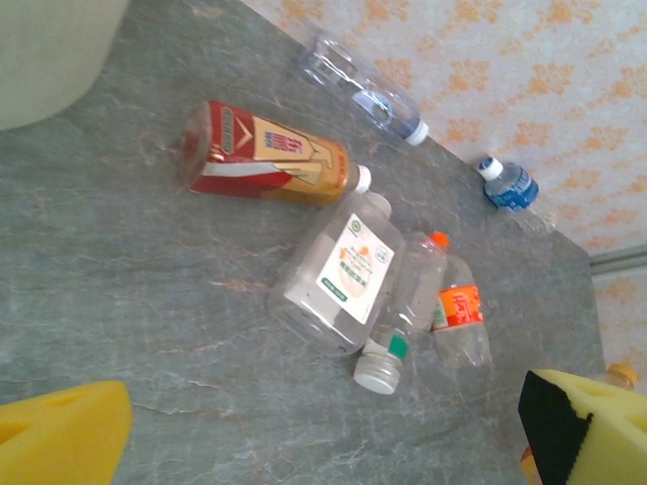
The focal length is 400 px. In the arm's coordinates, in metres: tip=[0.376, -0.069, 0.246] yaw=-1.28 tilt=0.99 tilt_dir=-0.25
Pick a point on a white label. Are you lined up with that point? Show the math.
White label: at (351, 277)
Where the gripper would land if it went straight down: (116, 390)
Offset right in the image ≈ 0.167 m
Offset up in the image ≈ 0.093 m
Image right, in the arm's axes = (cos(yaw), sin(yaw)) = (cos(-1.28), sin(-1.28)) = (0.287, -0.958)
Image up, in the arm's axes = (-sin(yaw), cos(yaw)) = (0.958, 0.287)
Move = offset right × image right + offset up × image up = 0.167 × (0.287, -0.958) + 0.093 × (0.958, 0.287) = (0.137, -0.133) m
New position = tip + move = (0.376, -0.069) + (0.137, -0.133) = (0.513, -0.202) m
Length of the move = √(0.137² + (-0.133)²) = 0.191 m
Lined up (within 0.02 m)? 0.191 ≥ 0.02, so no
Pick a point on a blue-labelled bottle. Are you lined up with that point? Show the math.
Blue-labelled bottle: at (347, 76)
Where the gripper would land if it went straight down: (116, 390)
Offset right in the image ≈ 0.178 m
Offset up in the image ≈ 0.330 m
Image right, in the arm's axes = (cos(yaw), sin(yaw)) = (cos(-1.28), sin(-1.28)) = (0.287, -0.958)
Image up, in the arm's axes = (-sin(yaw), cos(yaw)) = (0.958, 0.287)
Move = offset right × image right + offset up × image up = 0.178 × (0.287, -0.958) + 0.330 × (0.958, 0.287) = (0.367, -0.076) m
New position = tip + move = (0.376, -0.069) + (0.367, -0.076) = (0.743, -0.145) m
Length of the move = √(0.367² + (-0.076)²) = 0.375 m
Lined up (within 0.02 m)? 0.375 ≥ 0.02, so no
